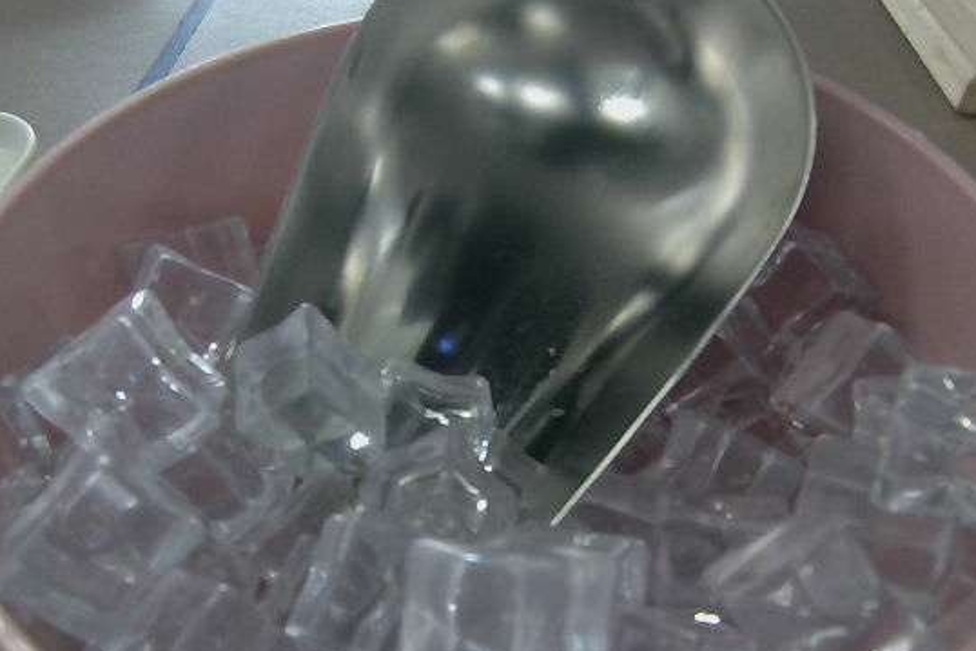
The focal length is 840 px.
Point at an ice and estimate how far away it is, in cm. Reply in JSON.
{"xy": [311, 396], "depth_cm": 16.6}
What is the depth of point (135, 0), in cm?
45.0
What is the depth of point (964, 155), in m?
0.336
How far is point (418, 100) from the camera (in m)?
0.192
